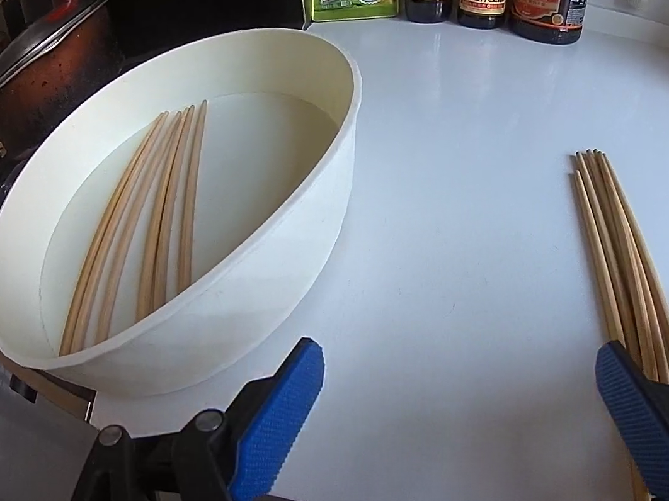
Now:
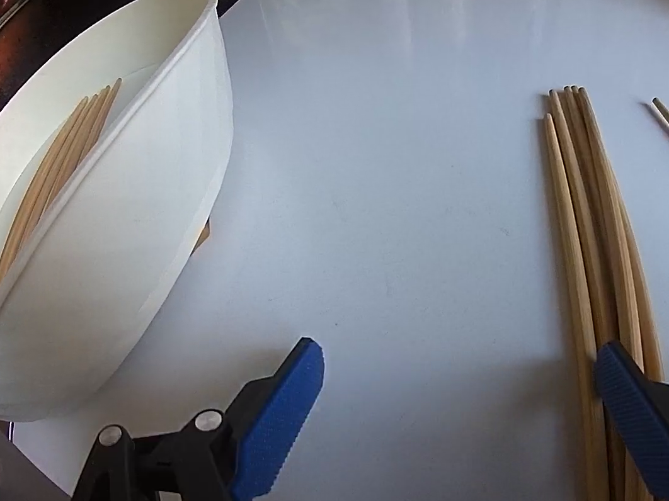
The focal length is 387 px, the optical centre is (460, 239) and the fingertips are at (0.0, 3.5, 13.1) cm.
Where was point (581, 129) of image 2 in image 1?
[600, 183]
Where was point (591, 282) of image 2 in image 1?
[619, 303]
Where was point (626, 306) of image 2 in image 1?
[641, 311]
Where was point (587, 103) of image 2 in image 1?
[605, 164]
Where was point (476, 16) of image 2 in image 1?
[503, 79]
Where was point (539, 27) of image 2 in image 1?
[554, 90]
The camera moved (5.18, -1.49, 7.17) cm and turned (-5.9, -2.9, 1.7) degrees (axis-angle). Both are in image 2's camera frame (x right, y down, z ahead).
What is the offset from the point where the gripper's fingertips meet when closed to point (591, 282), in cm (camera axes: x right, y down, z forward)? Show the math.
Same point in image 1: (619, 303)
Lens distortion: too large to triangulate
Depth ≈ 13.9 cm
Right of the camera ≈ 4.9 cm
Down from the camera ≈ 1.6 cm
Offset = (right, down, depth) - fingertips = (4.9, 1.6, 13.9) - (0.0, 3.5, 13.1) = (4.9, -1.9, 0.8) cm
Between the fingers? maybe
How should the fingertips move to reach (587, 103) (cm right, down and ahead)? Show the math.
Same point in image 1: (605, 164)
Lens distortion: significant, but it mostly cancels in the depth
Without the rotation = (605, 164) rotated by (5.9, 2.9, -1.7) degrees = (629, 115)
Disparity in x = 629 - 587 = 42 px
Pixels from centre = 629 - 460 = 169 px
Depth = (focal length × move right - pixels from centre × move ahead) / disparity = (387 × 5.18 - 169 × 7.17) / 42 = (2004.66 - 1211.73) / 42 = 792.93 / 42 = 18.9 cm
Right of the camera ≈ 6.7 cm
Down from the camera ≈ -7.2 cm
Offset = (right, down, depth) - fingertips = (6.7, -7.2, 18.9) - (0.0, 3.5, 13.1) = (6.7, -10.7, 5.8) cm
Between the fingers? no
